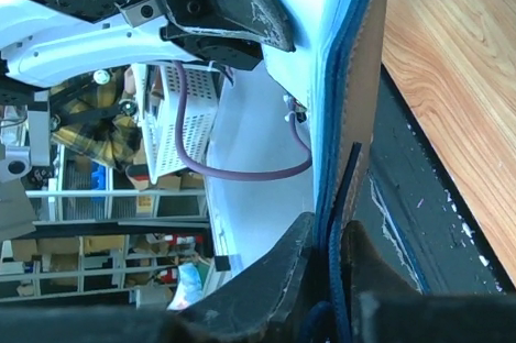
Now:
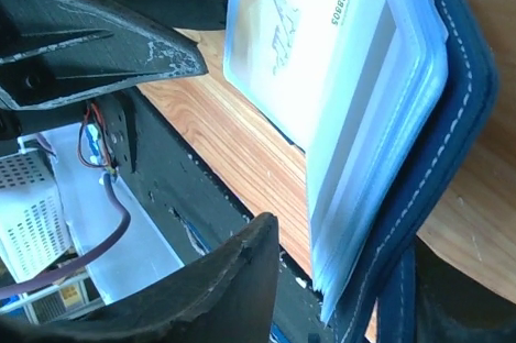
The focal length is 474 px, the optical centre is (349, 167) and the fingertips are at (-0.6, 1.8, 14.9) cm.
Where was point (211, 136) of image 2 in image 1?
[447, 117]
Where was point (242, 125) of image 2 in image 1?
[491, 119]
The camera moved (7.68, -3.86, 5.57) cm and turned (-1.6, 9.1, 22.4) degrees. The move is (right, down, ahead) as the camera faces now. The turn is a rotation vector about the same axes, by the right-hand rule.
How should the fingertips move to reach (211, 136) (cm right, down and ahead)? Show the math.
In image 1: (447, 117)
Lens distortion: small
With the camera's turn undone = (447, 117) rotated by (1.6, -9.1, -22.4) degrees = (344, 86)
Shift in x = 344 - 211 = 133 px
Pixels from centre = 344 - 349 = -5 px
Depth = (focal length · move right - pixels from centre · move ahead) / shift = (474 · 7.68 - (-5) · 5.57) / 133 = (3640.32 - (-27.85)) / 133 = 3668.17 / 133 = 27.6 cm
Right of the camera = (x - centre x) · depth / focal length = (211 - 349) · 27.6 / 474 = -8.0 cm
Down from the camera = (y - centre y) · depth / focal length = (136 - 167) · 27.6 / 474 = -1.8 cm
From the fingertips = (right, down, depth) - fingertips = (-8.0, -1.8, 27.6) - (-0.6, 1.8, 14.9) = (-7.4, -3.6, 12.7) cm
Between the fingers? no
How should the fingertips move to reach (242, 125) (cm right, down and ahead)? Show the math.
In image 1: (491, 119)
Lens distortion: small
With the camera's turn undone = (491, 119) rotated by (1.6, -9.1, -22.4) degrees = (384, 73)
Shift in x = 384 - 242 = 142 px
Pixels from centre = 384 - 349 = 35 px
Depth = (focal length · move right - pixels from centre · move ahead) / shift = (474 · 7.68 - 35 · 5.57) / 142 = (3640.32 - 194.95) / 142 = 3445.37 / 142 = 24.3 cm
Right of the camera = (x - centre x) · depth / focal length = (242 - 349) · 24.3 / 474 = -5.5 cm
Down from the camera = (y - centre y) · depth / focal length = (125 - 167) · 24.3 / 474 = -2.2 cm
From the fingertips = (right, down, depth) - fingertips = (-5.5, -2.2, 24.3) - (-0.6, 1.8, 14.9) = (-4.9, -4.0, 9.4) cm
Between the fingers? no
